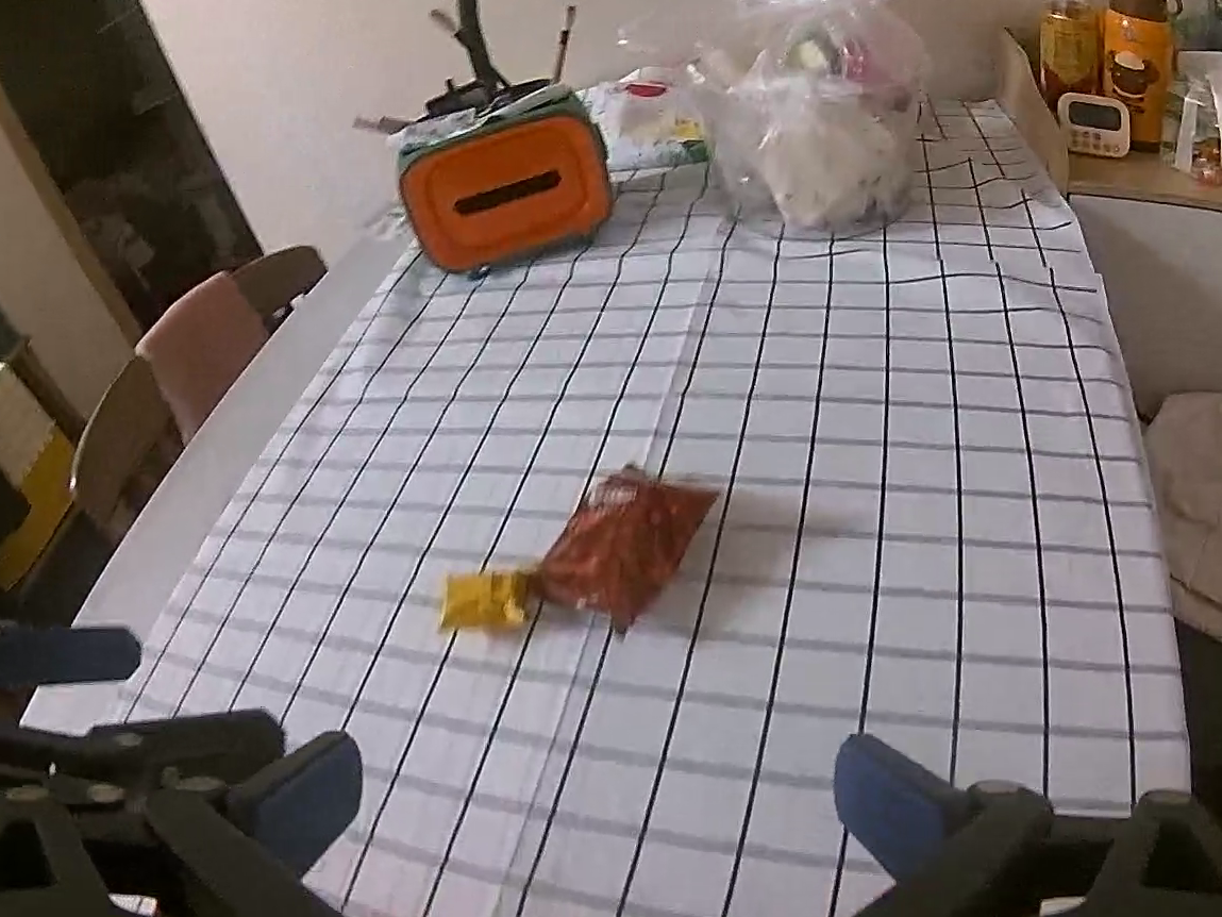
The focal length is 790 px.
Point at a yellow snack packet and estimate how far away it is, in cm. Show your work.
Pixel: (485, 601)
Edges: (441, 606), (539, 597)
Apparent size = √((539 − 441)² + (606 − 597)²) = 98 px
Actual size ≈ 5.9 cm
Depth = focal length × actual size / apparent size = 790 × 5.9 / 98 = 47.6 cm
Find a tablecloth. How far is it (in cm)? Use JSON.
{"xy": [885, 429], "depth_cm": 48.5}
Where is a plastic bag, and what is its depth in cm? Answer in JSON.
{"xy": [816, 120], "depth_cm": 56.3}
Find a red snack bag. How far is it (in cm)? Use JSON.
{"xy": [626, 544], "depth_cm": 42.0}
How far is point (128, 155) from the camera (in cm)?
266.2
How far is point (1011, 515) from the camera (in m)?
0.419
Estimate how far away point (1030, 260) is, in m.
0.561
